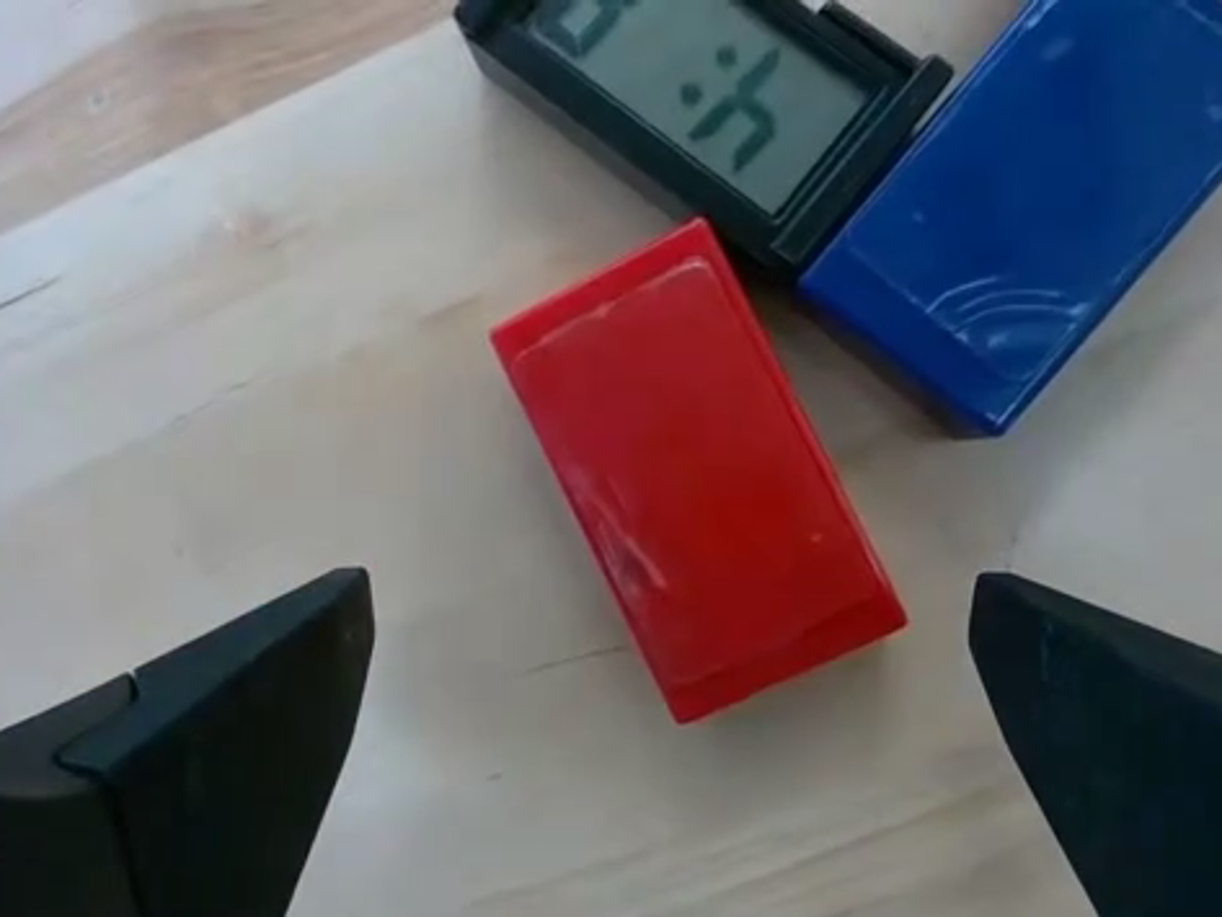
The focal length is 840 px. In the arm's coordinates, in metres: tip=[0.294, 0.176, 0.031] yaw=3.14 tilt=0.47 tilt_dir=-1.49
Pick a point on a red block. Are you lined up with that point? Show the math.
Red block: pixel (701, 504)
Going straight down, the gripper lands at: (665, 616)
Gap right in the picture ≈ 0.005 m
Gap up in the picture ≈ 0.014 m
Picture right, in the arm's axes = (cos(yaw), sin(yaw)) = (cos(3.14), sin(3.14)) = (-1.000, 0.002)
Picture up, in the arm's axes = (-sin(yaw), cos(yaw)) = (-0.002, -1.000)
Move = gap right × picture right + gap up × picture up = 0.005 × (-1.000, 0.002) + 0.014 × (-0.002, -1.000) = (-0.005, -0.014) m
New position = tip + move = (0.294, 0.176) + (-0.005, -0.014) = (0.289, 0.162) m
Length of the move = √((-0.005)² + (-0.014)²) = 0.015 m
Lined up (within 0.02 m)? 0.015 < 0.02, so yes
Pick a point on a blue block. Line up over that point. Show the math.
Blue block: pixel (1050, 192)
Going straight down, the gripper lands at: (665, 616)
Gap right in the picture ≈ 0.050 m
Gap up in the picture ≈ 0.053 m
Picture right, in the arm's axes = (cos(yaw), sin(yaw)) = (cos(3.14), sin(3.14)) = (-1.000, 0.002)
Picture up, in the arm's axes = (-sin(yaw), cos(yaw)) = (-0.002, -1.000)
Move = gap right × picture right + gap up × picture up = 0.050 × (-1.000, 0.002) + 0.053 × (-0.002, -1.000) = (-0.050, -0.053) m
New position = tip + move = (0.294, 0.176) + (-0.050, -0.053) = (0.244, 0.123) m
Length of the move = √((-0.050)² + (-0.053)²) = 0.073 m
Already lined up (within 0.02 m)? 0.073 ≥ 0.02, so no
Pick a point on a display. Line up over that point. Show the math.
Display: pixel (727, 104)
Going straight down, the gripper lands at: (665, 616)
Gap right in the picture ≈ 0.010 m
Gap up in the picture ≈ 0.069 m
Picture right, in the arm's axes = (cos(yaw), sin(yaw)) = (cos(3.14), sin(3.14)) = (-1.000, 0.002)
Picture up, in the arm's axes = (-sin(yaw), cos(yaw)) = (-0.002, -1.000)
Move = gap right × picture right + gap up × picture up = 0.010 × (-1.000, 0.002) + 0.069 × (-0.002, -1.000) = (-0.010, -0.069) m
New position = tip + move = (0.294, 0.176) + (-0.010, -0.069) = (0.284, 0.107) m
Length of the move = √((-0.010)² + (-0.069)²) = 0.070 m
Already lined up (within 0.02 m)? 0.070 ≥ 0.02, so no
